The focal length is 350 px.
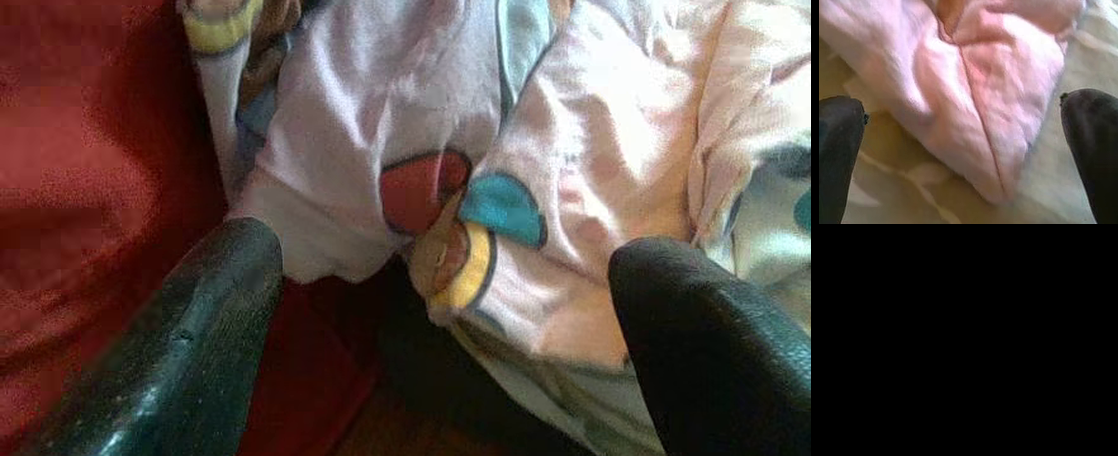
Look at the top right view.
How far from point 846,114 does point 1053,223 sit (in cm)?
7.8

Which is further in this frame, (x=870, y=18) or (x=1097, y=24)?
(x=1097, y=24)

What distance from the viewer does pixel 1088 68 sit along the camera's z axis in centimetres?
13.5

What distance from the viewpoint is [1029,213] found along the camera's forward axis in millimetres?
119

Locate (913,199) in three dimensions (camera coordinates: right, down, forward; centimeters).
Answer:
(-2.1, 3.2, 12.4)

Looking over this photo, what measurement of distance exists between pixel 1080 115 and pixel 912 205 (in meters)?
0.068

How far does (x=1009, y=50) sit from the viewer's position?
0.119 meters

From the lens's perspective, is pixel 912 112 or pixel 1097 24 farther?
pixel 1097 24

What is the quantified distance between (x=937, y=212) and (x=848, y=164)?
4.6 cm

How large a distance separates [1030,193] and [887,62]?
66mm

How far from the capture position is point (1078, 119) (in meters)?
0.101

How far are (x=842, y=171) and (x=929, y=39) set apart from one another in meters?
0.056

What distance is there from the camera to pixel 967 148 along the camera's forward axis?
0.109 m

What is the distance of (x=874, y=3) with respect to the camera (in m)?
0.110

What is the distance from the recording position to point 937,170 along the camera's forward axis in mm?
123

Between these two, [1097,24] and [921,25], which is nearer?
[921,25]

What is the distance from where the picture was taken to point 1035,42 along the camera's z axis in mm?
122

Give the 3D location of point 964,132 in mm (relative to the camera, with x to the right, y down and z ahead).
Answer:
(-2, 6, 109)

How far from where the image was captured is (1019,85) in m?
0.117

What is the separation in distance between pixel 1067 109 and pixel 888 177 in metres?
0.068

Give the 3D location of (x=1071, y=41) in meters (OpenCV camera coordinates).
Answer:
(0.041, -0.028, 0.136)
